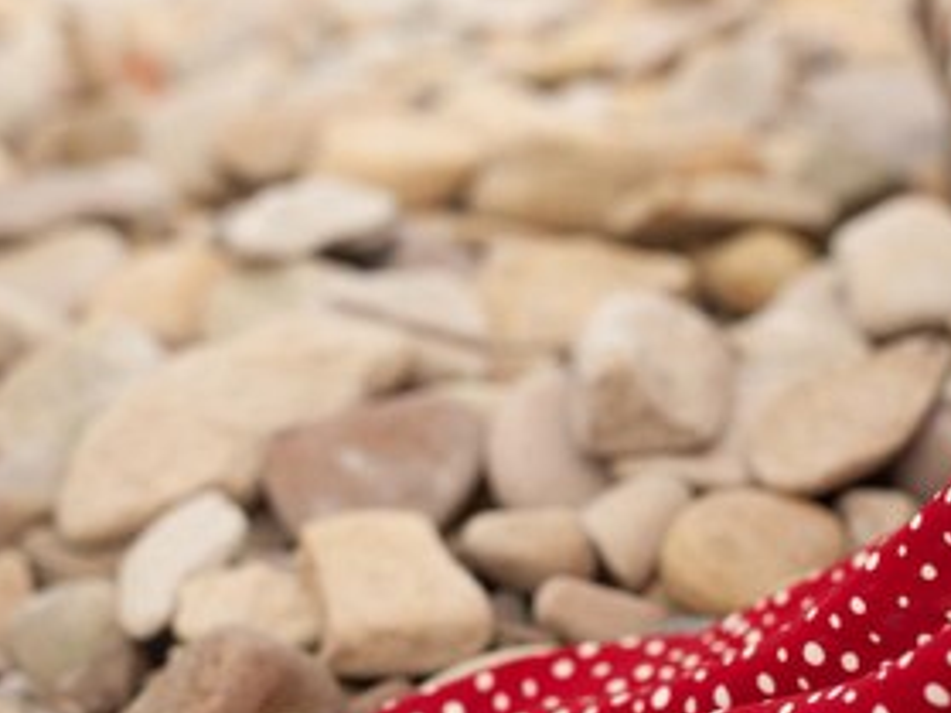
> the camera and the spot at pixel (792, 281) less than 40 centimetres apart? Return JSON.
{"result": false}
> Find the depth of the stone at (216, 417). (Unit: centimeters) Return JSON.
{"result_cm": 96.8}
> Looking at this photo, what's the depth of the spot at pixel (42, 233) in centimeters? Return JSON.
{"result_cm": 116.9}
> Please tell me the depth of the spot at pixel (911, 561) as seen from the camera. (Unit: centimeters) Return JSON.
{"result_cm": 70.7}
